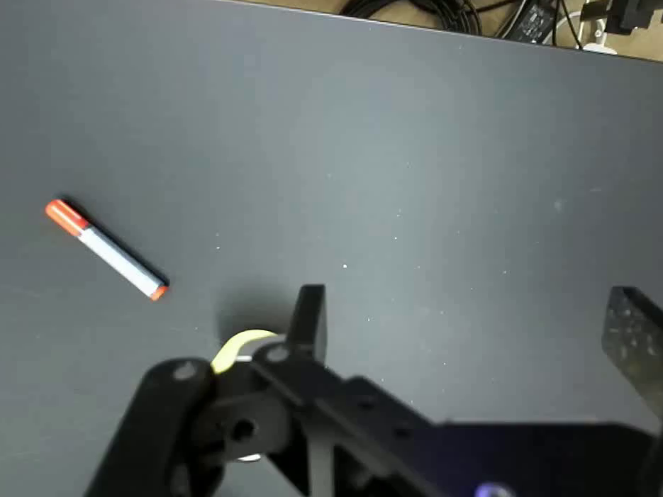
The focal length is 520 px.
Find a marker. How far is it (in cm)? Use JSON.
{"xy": [108, 251], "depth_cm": 49.1}
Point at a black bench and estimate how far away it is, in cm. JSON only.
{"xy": [447, 163], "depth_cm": 43.8}
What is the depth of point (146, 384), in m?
0.10
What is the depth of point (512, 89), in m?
0.41
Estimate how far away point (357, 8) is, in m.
1.10
